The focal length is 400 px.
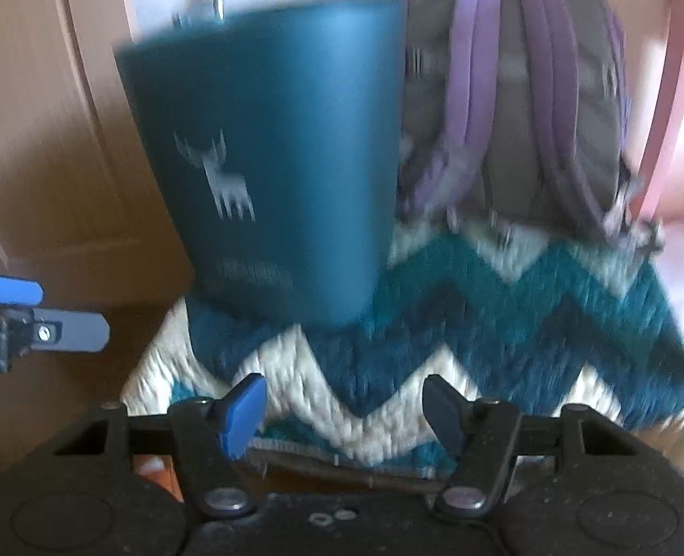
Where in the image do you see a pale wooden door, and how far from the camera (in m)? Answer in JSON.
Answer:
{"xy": [31, 110], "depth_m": 0.608}

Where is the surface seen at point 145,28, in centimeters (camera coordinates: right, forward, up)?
(-40.0, 62.4, 50.7)

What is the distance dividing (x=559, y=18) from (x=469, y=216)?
305 mm

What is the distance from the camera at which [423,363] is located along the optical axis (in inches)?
14.20

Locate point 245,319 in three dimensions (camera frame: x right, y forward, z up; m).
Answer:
(-0.102, 0.411, -0.043)

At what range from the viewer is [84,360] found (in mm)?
896

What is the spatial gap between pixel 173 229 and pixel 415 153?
591mm

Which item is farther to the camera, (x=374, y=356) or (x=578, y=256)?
(x=578, y=256)

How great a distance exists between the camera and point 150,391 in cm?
41.9

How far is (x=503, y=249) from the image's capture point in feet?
1.54

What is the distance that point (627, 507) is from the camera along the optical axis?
0.04 meters

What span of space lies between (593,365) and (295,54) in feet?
1.23

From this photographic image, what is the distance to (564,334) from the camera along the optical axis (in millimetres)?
367

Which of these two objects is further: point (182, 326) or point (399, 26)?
point (182, 326)

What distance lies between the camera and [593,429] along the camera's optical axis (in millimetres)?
74

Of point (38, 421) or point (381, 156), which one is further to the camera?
point (38, 421)

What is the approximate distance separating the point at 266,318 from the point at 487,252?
10.79 inches

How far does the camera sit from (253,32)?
20.2 centimetres
